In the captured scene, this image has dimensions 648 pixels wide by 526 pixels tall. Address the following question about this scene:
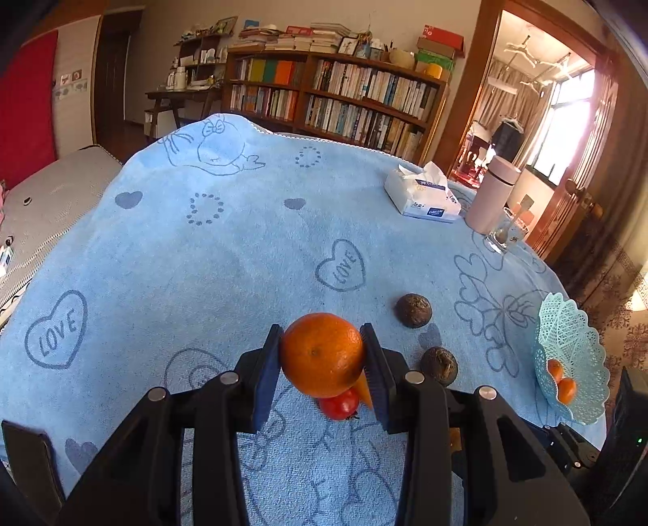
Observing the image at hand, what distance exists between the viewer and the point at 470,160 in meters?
2.528

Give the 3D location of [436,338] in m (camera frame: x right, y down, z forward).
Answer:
(0.122, 0.076, 0.237)

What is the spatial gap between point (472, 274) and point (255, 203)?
33.0cm

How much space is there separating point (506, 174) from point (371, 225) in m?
0.287

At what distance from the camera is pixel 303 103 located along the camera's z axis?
1.364 m

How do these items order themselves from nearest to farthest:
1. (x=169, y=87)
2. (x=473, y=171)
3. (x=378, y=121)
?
(x=378, y=121) < (x=169, y=87) < (x=473, y=171)

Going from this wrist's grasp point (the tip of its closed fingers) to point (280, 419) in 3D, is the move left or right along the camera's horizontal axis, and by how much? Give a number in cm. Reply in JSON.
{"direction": "left", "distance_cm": 3.0}

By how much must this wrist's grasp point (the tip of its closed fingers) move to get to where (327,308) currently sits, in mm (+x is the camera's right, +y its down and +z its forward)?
(6, 5, 105)

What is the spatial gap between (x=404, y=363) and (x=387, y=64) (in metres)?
1.446

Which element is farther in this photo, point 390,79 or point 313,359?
point 390,79

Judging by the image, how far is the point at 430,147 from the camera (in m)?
1.285

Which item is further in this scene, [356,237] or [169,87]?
[169,87]

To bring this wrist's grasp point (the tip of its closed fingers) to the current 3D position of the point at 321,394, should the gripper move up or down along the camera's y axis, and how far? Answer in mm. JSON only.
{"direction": "down", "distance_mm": 23}

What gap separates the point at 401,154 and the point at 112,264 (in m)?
1.396

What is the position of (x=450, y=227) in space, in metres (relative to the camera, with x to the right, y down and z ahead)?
(0.235, -0.072, 0.410)

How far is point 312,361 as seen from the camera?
0.322ft

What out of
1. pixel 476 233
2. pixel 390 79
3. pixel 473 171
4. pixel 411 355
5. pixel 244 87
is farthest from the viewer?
pixel 473 171

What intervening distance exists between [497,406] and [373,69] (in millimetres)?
1539

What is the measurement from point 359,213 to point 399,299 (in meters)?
0.153

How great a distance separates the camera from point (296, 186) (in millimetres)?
379

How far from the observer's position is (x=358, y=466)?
136mm

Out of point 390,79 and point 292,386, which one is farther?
point 390,79

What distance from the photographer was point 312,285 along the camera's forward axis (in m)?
0.252

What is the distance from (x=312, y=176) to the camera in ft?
1.362

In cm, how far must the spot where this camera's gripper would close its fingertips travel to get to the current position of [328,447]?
9.6

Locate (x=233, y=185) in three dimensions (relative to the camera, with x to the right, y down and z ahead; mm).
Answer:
(-132, -122, 342)

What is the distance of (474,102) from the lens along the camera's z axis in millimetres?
978
